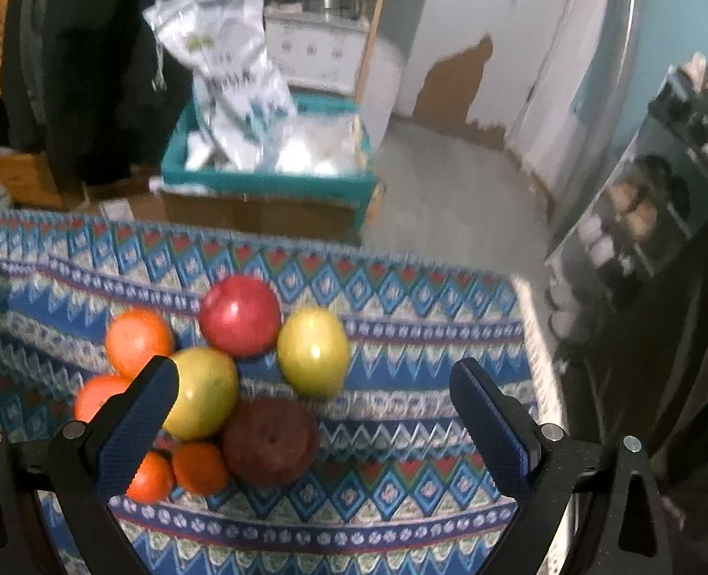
**Question:** Is the spot at pixel <338, 64> less than 1100 millimetres from the camera?
**Answer:** yes

**Question:** How do the spot at pixel <188, 493> and the spot at pixel <559, 222> compare, which is closer to the camera?
**Answer:** the spot at pixel <188, 493>

**Question:** How far from the camera would you say the spot at pixel <83, 188> is?
**Answer:** approximately 722 millimetres

**Question:** camera to the spot at pixel <270, 107> distance pls
**Answer:** approximately 531 millimetres

**Question:** How distant is the spot at pixel <83, 188> from the spot at pixel <270, 107>?
**Answer:** approximately 691 millimetres

**Question:** From the camera's point of view, which is nearer: the spot at pixel <63, 136> or the spot at pixel <296, 289>?
**Answer:** the spot at pixel <296, 289>

**Question:** Straight-line distance, the spot at pixel <188, 493> to the spot at pixel <559, 222>?
**Answer:** approximately 1517 millimetres

